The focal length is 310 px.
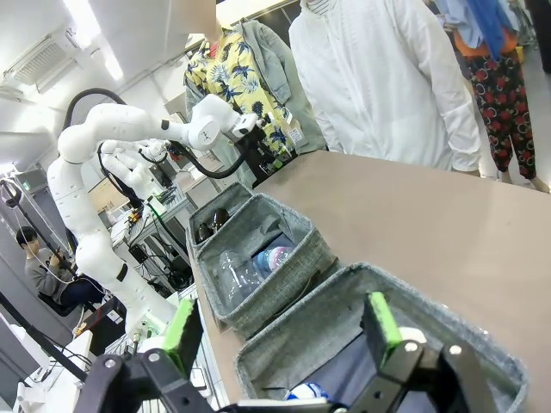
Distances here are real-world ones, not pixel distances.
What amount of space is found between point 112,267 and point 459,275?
2.842 ft

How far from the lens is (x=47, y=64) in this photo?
2.256m

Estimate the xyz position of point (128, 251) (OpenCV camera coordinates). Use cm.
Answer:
(-117.6, 30.2, 229.2)

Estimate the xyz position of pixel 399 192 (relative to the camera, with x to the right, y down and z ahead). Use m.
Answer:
(0.265, -0.046, 0.626)

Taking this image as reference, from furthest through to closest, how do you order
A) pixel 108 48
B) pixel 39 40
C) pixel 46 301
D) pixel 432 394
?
pixel 108 48 → pixel 46 301 → pixel 39 40 → pixel 432 394

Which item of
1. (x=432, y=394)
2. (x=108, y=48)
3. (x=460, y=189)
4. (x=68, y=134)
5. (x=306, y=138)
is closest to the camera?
(x=432, y=394)

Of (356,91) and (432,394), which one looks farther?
(356,91)

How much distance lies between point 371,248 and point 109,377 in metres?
0.513

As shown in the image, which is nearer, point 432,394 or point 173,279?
point 432,394

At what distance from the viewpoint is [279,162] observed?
4.171 ft

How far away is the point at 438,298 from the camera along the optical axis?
37.1 cm

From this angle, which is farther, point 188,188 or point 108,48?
point 108,48

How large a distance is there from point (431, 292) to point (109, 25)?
3.608 metres

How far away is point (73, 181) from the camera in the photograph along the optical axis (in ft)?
2.478

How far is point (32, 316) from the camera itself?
96.48 inches

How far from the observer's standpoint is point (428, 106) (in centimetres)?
72.7

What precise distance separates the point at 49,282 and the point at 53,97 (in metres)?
2.261

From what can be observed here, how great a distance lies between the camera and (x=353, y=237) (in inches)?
23.54

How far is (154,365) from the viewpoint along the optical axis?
9.0cm

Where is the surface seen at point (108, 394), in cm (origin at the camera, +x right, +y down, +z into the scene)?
(-5.2, 5.6, 7.5)

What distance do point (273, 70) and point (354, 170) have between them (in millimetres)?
610

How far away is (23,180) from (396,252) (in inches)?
206.61

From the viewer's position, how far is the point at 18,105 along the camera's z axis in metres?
2.427
